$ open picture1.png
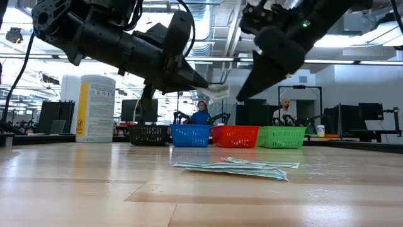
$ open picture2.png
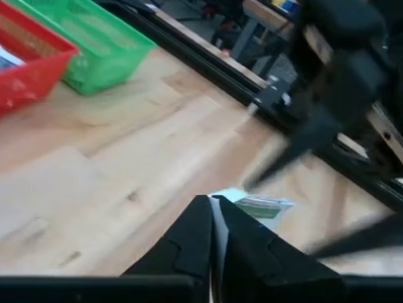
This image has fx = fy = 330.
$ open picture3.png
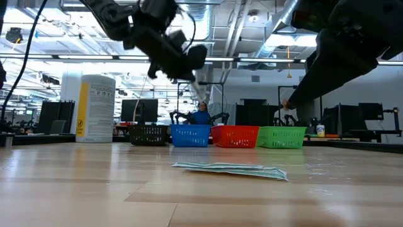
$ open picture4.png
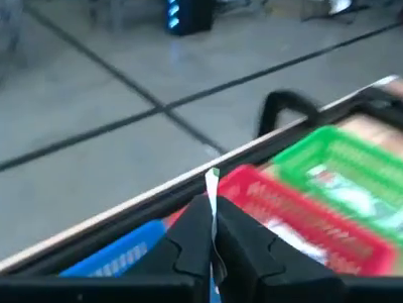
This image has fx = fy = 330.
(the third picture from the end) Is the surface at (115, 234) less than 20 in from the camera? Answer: yep
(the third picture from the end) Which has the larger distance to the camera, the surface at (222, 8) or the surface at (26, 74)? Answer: the surface at (222, 8)
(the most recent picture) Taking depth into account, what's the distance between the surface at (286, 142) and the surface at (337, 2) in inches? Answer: about 144.5 in
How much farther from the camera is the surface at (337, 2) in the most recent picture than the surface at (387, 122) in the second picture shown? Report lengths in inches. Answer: 131.3 in
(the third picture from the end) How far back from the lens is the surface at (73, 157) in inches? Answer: about 10.7 in
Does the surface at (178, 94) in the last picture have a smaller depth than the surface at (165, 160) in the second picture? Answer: nope
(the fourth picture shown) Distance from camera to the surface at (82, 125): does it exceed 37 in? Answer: yep
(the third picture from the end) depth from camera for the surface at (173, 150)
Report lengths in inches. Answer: about 13.8 in
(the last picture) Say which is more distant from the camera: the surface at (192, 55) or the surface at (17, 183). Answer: the surface at (192, 55)
